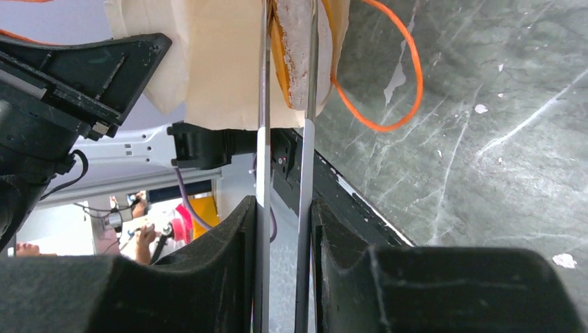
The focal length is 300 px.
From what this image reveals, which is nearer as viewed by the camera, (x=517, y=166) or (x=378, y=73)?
(x=517, y=166)

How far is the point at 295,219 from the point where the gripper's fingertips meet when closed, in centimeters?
33.3

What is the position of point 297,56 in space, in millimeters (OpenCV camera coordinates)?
(-1, -54, 151)

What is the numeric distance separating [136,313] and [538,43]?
23.0 centimetres

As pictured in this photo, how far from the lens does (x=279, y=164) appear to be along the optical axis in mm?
485

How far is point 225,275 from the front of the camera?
7.1 centimetres

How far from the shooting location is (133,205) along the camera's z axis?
942mm

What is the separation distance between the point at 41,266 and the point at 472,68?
24.6 centimetres

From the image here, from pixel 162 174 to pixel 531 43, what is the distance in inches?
30.38

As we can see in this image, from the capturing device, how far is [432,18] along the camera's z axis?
230mm

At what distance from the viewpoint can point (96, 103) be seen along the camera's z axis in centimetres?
23.2

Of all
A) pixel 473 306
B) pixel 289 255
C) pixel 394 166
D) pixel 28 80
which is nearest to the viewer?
pixel 473 306

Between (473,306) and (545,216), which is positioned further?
(545,216)

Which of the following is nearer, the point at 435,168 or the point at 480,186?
the point at 480,186

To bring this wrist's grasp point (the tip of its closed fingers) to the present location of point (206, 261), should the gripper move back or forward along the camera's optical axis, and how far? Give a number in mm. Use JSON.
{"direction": "back", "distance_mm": 80}

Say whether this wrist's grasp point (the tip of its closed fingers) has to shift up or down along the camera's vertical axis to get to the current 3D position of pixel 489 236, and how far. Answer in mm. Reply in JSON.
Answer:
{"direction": "down", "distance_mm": 33}

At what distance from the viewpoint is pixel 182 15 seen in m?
0.26

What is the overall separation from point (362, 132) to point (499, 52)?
0.15 metres

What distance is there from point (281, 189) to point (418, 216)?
0.27 m

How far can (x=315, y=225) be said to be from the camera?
10.3 centimetres

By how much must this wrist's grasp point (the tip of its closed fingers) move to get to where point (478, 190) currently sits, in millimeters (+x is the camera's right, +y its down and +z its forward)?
(137, 0, 71)

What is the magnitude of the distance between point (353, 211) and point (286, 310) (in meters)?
0.33

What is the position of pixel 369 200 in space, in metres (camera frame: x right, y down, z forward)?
(0.076, 0.038, 0.328)

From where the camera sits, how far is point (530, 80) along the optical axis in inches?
7.13

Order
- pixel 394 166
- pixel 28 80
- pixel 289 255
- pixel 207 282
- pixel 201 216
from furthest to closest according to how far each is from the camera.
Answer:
pixel 201 216, pixel 289 255, pixel 394 166, pixel 28 80, pixel 207 282

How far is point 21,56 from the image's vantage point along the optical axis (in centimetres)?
21.2

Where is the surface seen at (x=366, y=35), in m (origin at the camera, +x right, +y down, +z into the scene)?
(0.065, -0.127, 0.292)
